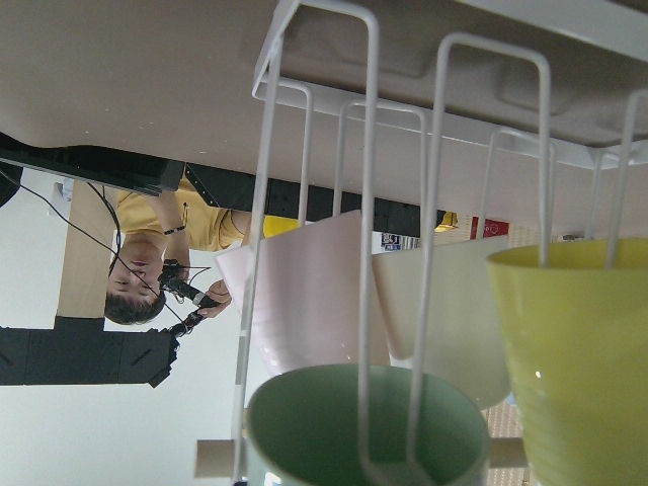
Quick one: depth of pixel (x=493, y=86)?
About 0.226 metres.

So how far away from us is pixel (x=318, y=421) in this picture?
It's 0.172 metres away.

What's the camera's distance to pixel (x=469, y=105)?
It's about 0.256 metres away.

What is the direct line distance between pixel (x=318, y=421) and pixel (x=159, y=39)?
Roughly 0.180 metres in a straight line.

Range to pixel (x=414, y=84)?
It's about 0.236 metres away.

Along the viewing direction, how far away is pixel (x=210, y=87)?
About 0.274 metres from the camera.

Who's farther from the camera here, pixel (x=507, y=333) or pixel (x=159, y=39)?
Pixel (x=159, y=39) lies farther out.

